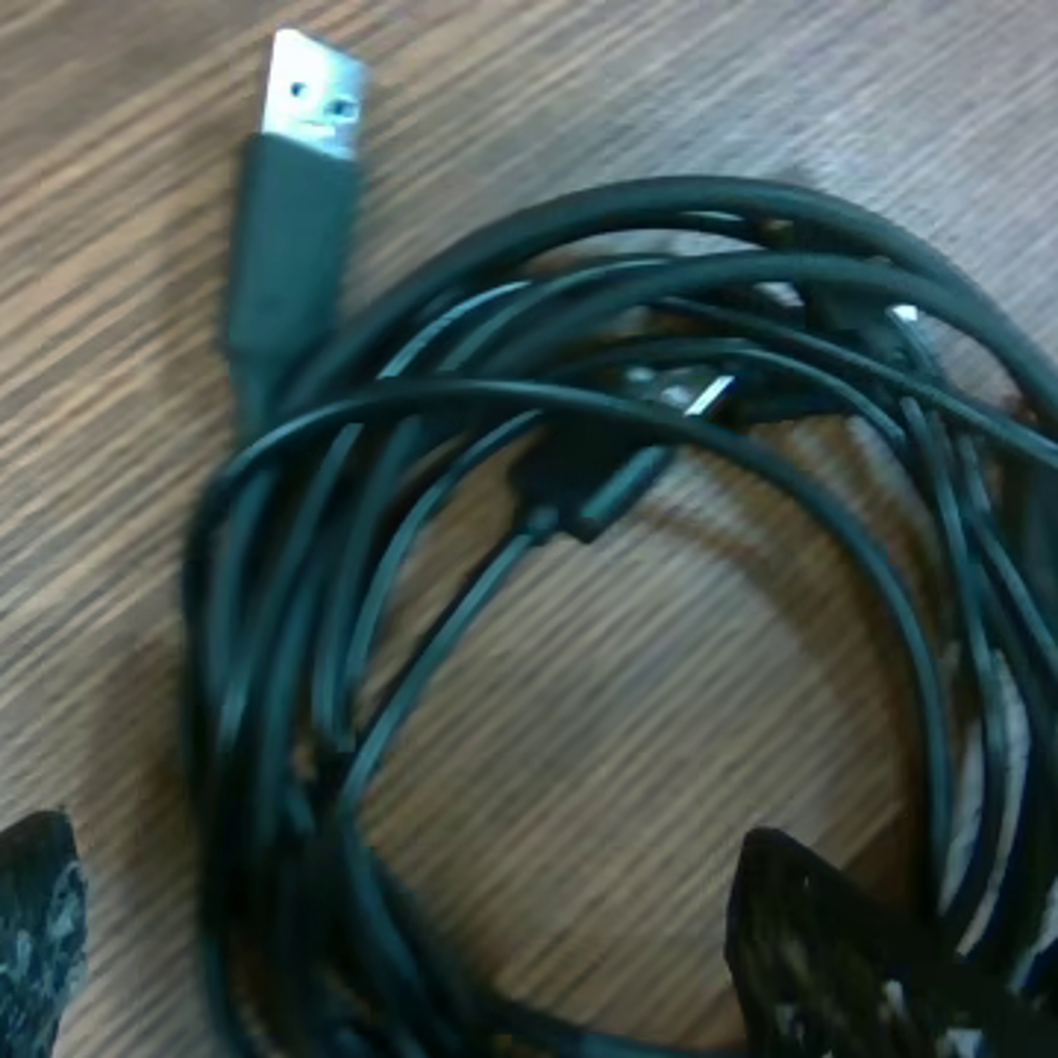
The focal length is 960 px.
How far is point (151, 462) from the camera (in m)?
0.12
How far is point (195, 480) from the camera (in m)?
0.12
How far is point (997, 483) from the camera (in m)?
0.13
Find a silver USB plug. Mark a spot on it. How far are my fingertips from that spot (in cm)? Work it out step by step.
Where the fingertips would meet: pixel (409, 868), depth ≈ 9.5 cm
Silver USB plug: pixel (315, 74), depth ≈ 11.4 cm
Forward = object depth − fingertip depth = 11.4 − 9.5 = 1.9 cm
Right of the fingertips ≈ -1.1 cm
Down from the fingertips ≈ -8.9 cm
Distance = √(forward² + right² + down²) = √(1.9² + (-1.1)² + (-8.9)²) = 9.2 cm
